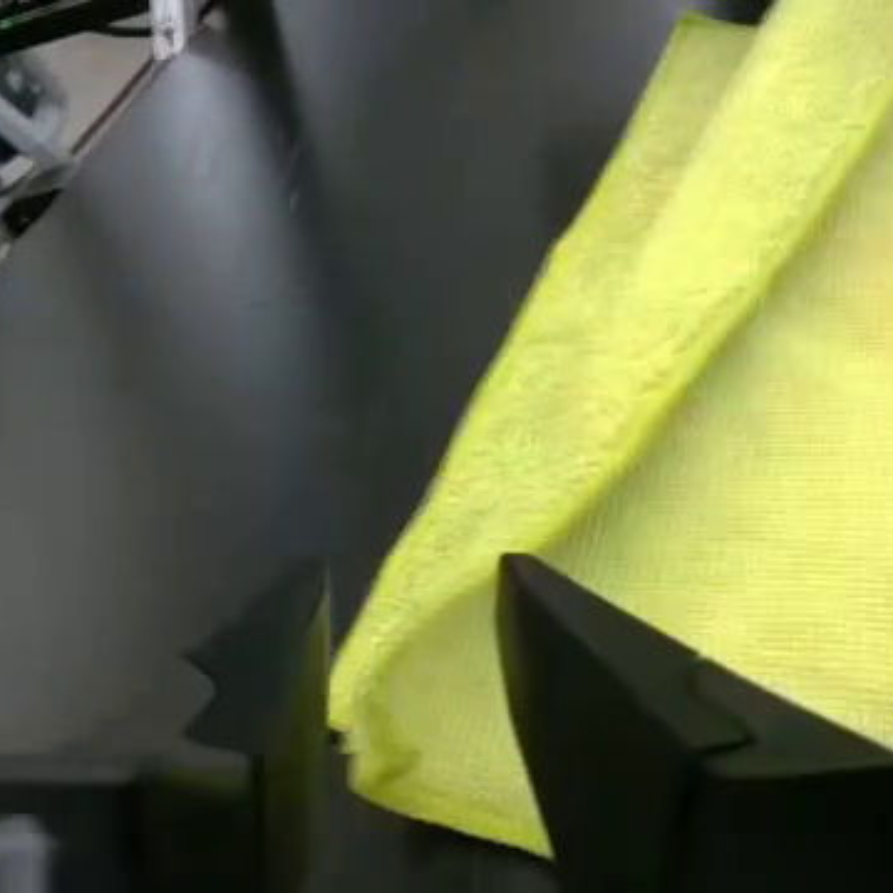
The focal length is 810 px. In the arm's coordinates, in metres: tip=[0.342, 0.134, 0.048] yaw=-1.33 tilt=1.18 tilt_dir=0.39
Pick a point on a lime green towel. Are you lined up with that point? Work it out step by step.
Lime green towel: pixel (790, 435)
Going straight down, the gripper lands at: (490, 760)
Gap right in the picture ≈ 0.074 m
Gap up in the picture ≈ 0.063 m
Picture right, in the arm's axes = (cos(yaw), sin(yaw)) = (cos(-1.33), sin(-1.33)) = (0.238, -0.971)
Picture up, in the arm's axes = (-sin(yaw), cos(yaw)) = (0.971, 0.238)
Move = gap right × picture right + gap up × picture up = 0.074 × (0.238, -0.971) + 0.063 × (0.971, 0.238) = (0.079, -0.057) m
New position = tip + move = (0.342, 0.134) + (0.079, -0.057) = (0.421, 0.077) m
Distance to move = √(0.079² + (-0.057)²) = 0.097 m
Lined up (within 0.02 m)? 0.097 ≥ 0.02, so no
